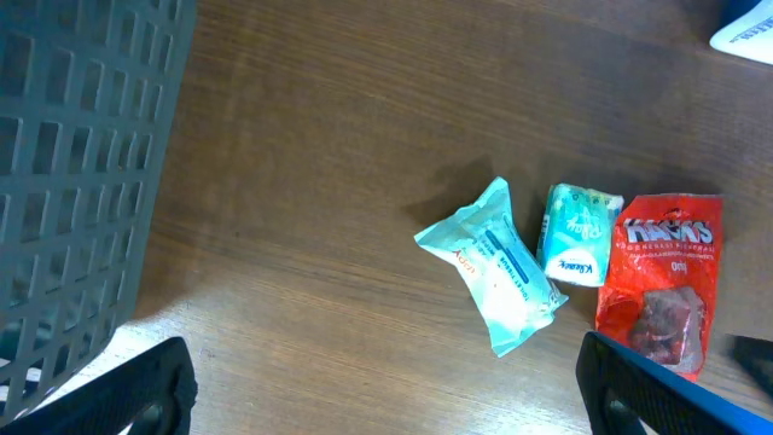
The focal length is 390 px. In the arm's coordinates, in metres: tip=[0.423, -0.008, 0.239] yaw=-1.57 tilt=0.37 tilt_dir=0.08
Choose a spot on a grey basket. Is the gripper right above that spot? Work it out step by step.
Grey basket: at (94, 53)
Spot straight below the gripper: (396, 232)
Error right in the picture: about -0.169 m
Error up in the picture: about 0.113 m
Picture right, in the arm's axes = (cos(yaw), sin(yaw)) = (cos(-1.57), sin(-1.57)) = (0.001, -1.000)
Picture up, in the arm's axes = (-sin(yaw), cos(yaw)) = (1.000, 0.001)
Move = error right * picture right + error up * picture up = -0.169 * (0.001, -1.000) + 0.113 * (1.000, 0.001) = (0.113, 0.169) m
Target = tip + move = (0.423, -0.008) + (0.113, 0.169) = (0.536, 0.161) m
Length of the move = sqrt(0.113^2 + 0.169^2) = 0.203 m
Lined up (within 0.02 m)? 0.203 >= 0.02, so no
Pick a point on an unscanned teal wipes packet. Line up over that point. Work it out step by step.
Unscanned teal wipes packet: at (474, 239)
Spot straight below the gripper: (396, 232)
Error right in the picture: about 0.061 m
Error up in the picture: about 0.000 m
Picture right, in the arm's axes = (cos(yaw), sin(yaw)) = (cos(-1.57), sin(-1.57)) = (0.001, -1.000)
Picture up, in the arm's axes = (-sin(yaw), cos(yaw)) = (1.000, 0.001)
Move = error right * picture right + error up * picture up = 0.061 * (0.001, -1.000) + 0.000 * (1.000, 0.001) = (0.000, -0.061) m
Target = tip + move = (0.423, -0.008) + (0.000, -0.061) = (0.423, -0.069) m
Length of the move = sqrt(0.000^2 + (-0.061)^2) = 0.061 m
Lined up already (within 0.02 m)? 0.061 >= 0.02, so no
